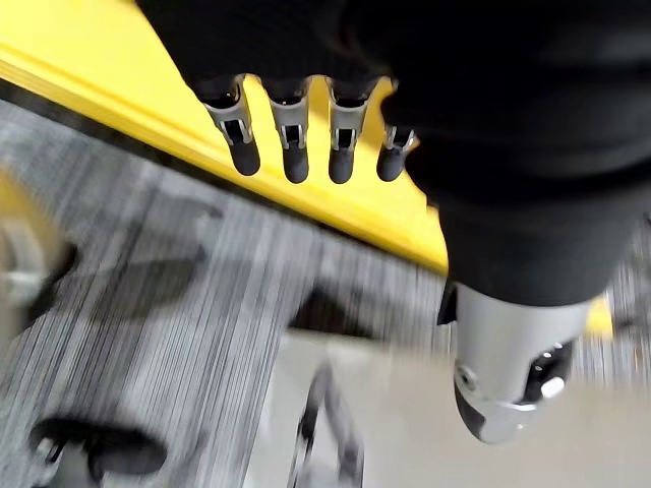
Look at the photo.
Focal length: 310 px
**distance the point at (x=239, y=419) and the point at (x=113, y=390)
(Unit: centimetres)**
I'd say 21.9 centimetres.

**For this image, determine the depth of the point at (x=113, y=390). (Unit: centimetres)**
It's 49.6 centimetres away.

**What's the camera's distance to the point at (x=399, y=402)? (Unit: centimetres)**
33.7 centimetres.

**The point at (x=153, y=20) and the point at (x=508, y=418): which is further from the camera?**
The point at (x=508, y=418), I'd say.

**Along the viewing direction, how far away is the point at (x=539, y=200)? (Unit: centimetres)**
About 6.1 centimetres.

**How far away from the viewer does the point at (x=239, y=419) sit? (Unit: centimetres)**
58.6 centimetres from the camera.

